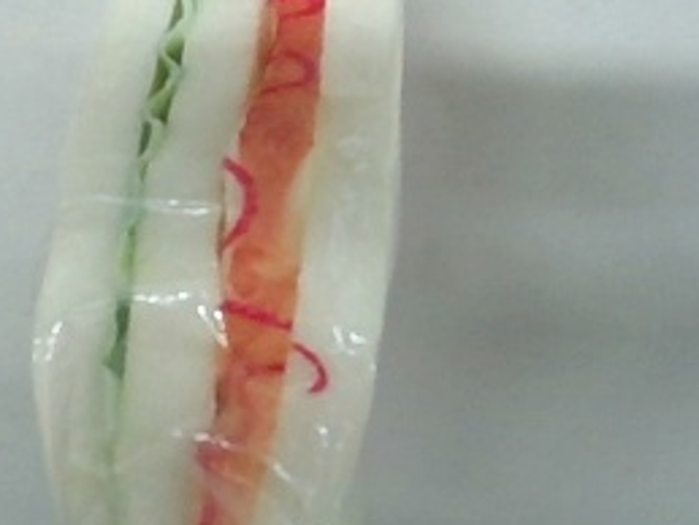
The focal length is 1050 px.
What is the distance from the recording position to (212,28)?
169 mm

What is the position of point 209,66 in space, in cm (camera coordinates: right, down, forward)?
(-2.2, -3.1, 16.5)

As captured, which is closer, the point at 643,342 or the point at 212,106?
the point at 212,106

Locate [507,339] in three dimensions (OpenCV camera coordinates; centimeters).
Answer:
(3.8, 1.9, 26.3)

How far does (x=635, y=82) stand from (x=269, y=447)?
0.488 ft

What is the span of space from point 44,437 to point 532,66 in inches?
5.88

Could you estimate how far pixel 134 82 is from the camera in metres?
0.162

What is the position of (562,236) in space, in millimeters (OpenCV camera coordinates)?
(50, -6, 254)

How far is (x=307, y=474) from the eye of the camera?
0.133 metres

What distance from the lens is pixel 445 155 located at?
247 millimetres

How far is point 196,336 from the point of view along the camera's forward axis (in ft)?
0.449

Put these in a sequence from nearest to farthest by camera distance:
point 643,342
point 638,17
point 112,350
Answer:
1. point 112,350
2. point 638,17
3. point 643,342

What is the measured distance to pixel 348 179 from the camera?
15.1cm

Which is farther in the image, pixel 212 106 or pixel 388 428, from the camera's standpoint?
pixel 388 428

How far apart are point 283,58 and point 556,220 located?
10.8 centimetres

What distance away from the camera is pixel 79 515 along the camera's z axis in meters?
0.131

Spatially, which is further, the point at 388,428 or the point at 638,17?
the point at 388,428

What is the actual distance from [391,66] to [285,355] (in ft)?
0.172

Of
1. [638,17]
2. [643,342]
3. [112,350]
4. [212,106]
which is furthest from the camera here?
[643,342]

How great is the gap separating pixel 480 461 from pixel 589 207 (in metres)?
0.072

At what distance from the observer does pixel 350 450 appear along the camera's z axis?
0.136 metres

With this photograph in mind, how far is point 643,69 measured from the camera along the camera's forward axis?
0.242 m

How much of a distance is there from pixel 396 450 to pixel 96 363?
0.149 m
